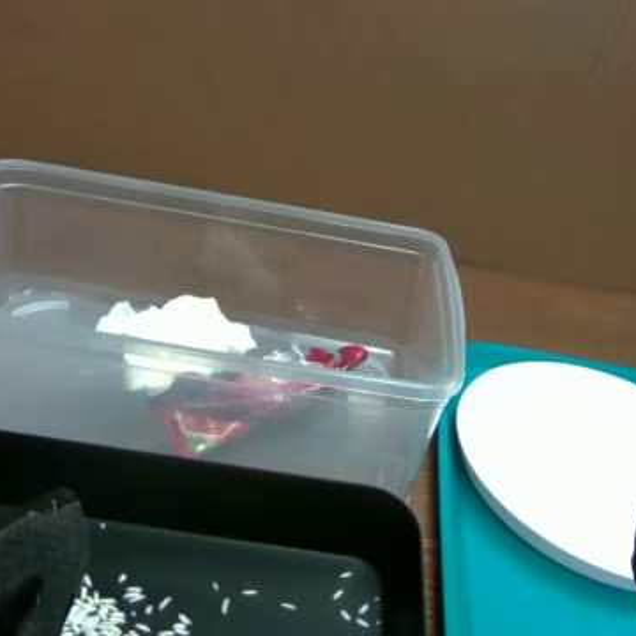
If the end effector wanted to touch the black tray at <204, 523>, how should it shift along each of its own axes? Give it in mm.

The TCP reaches the black tray at <204, 523> after a tool-frame translation of 77 millimetres to the left, 138 millimetres down and 133 millimetres forward.

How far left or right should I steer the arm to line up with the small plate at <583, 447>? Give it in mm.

For the small plate at <583, 447>: 144 millimetres to the right.

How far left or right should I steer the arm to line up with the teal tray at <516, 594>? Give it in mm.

For the teal tray at <516, 594>: 75 millimetres to the right.

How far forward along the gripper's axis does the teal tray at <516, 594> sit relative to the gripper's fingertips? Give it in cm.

Looks like 12.1 centimetres.

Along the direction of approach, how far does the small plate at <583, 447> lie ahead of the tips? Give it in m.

0.230 metres forward.

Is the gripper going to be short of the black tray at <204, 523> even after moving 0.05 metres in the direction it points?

Yes

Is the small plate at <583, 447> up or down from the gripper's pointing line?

In gripper coordinates, the vertical direction toward the small plate at <583, 447> is down.

